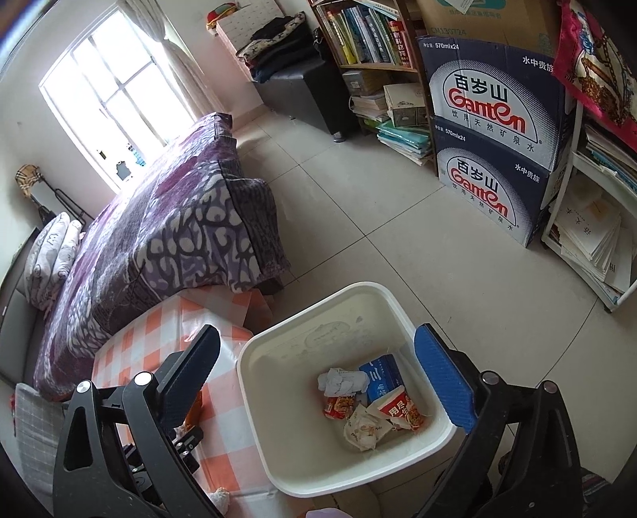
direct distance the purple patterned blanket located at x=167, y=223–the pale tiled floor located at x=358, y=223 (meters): 0.522
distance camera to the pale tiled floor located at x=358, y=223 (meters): 0.726
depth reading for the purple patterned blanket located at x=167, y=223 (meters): 0.448
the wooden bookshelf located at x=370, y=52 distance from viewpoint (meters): 0.609
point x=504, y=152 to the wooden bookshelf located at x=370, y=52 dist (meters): 0.584
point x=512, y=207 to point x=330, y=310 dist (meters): 0.502
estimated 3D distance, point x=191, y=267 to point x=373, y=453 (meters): 0.507
